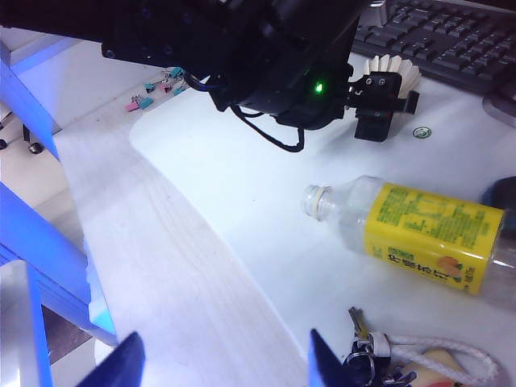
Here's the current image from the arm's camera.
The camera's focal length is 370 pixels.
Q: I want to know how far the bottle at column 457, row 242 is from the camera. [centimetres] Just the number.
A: 24.9
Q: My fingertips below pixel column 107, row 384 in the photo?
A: no
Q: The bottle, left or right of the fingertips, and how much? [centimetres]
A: 13.8 to the right
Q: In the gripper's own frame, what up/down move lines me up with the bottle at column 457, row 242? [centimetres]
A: 7.7 down
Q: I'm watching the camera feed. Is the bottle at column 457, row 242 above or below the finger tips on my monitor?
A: above
